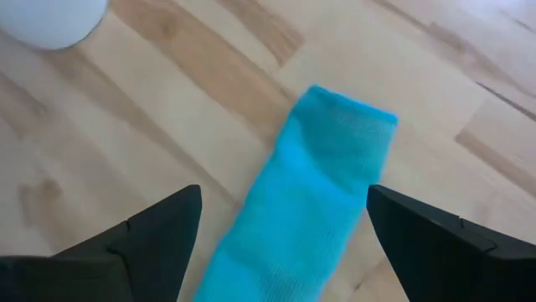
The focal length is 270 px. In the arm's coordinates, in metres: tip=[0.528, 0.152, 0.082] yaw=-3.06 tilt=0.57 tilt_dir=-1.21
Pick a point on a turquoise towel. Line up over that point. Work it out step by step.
Turquoise towel: pixel (314, 189)
Going straight down, the gripper lands at: (303, 200)
Offset right in the image ~ 0.008 m
Offset up in the image ~ 0.007 m
Image right, in the arm's axes = (cos(yaw), sin(yaw)) = (cos(-3.06), sin(-3.06)) = (-0.997, -0.082)
Image up, in the arm's axes = (-sin(yaw), cos(yaw)) = (0.082, -0.997)
Move = offset right * image right + offset up * image up = 0.008 * (-0.997, -0.082) + 0.007 * (0.082, -0.997) = (-0.007, -0.008) m
New position = tip + move = (0.528, 0.152) + (-0.007, -0.008) = (0.521, 0.144) m
Length of the move = sqrt((-0.007)**2 + (-0.008)**2) = 0.011 m
Already lined up (within 0.02 m)? 0.011 < 0.02, so yes
